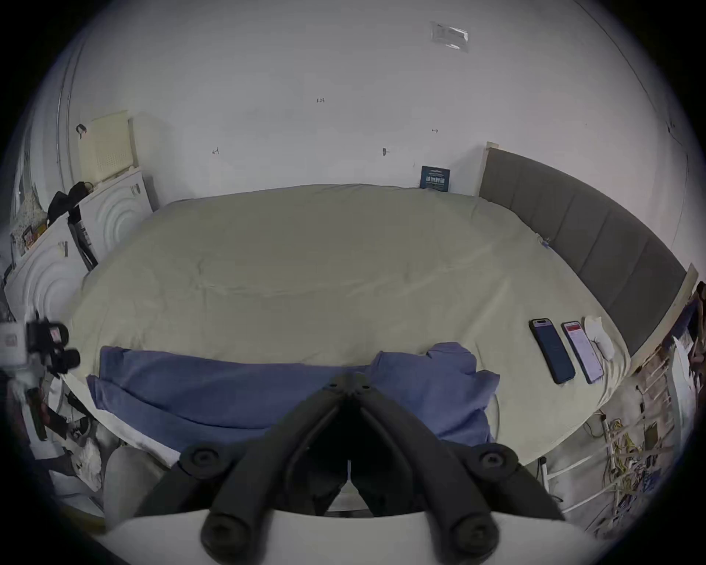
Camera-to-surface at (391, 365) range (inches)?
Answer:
approximately 9.3 inches
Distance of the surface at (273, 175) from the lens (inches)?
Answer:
approximately 40.4 inches
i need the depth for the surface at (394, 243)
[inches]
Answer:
approximately 20.8 inches
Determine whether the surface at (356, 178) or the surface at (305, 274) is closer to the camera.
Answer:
the surface at (305, 274)
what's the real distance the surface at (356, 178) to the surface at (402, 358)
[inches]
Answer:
approximately 41.9 inches
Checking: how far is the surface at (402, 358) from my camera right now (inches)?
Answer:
approximately 9.6 inches
